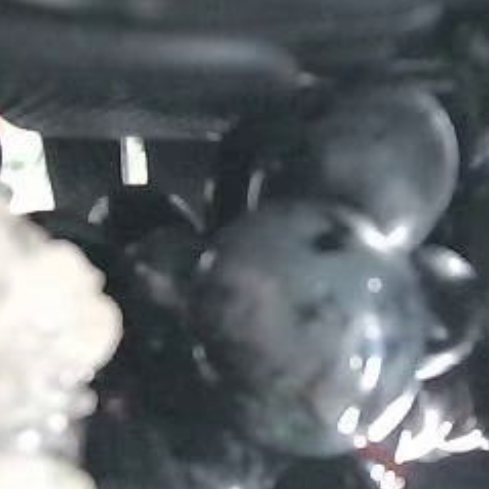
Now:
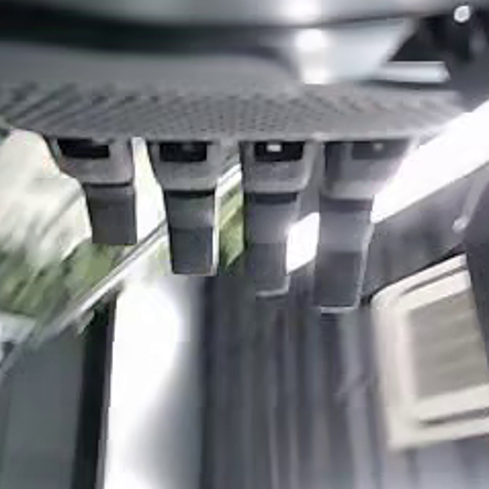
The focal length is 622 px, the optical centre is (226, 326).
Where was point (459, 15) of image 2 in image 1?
on the gripper
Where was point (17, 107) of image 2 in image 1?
on the gripper
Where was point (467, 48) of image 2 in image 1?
on the gripper
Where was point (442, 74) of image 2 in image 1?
on the gripper
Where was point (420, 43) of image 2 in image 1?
on the gripper
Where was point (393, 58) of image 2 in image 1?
on the gripper
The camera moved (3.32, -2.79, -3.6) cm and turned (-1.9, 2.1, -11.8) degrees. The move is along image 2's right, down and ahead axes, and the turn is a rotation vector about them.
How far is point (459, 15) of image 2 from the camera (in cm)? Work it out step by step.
Same point in image 1: it moves with the camera, so can't triangulate
Depth ≈ 5.5 cm
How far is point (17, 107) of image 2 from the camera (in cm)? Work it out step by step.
Same point in image 1: it moves with the camera, so can't triangulate
Depth ≈ 7.1 cm
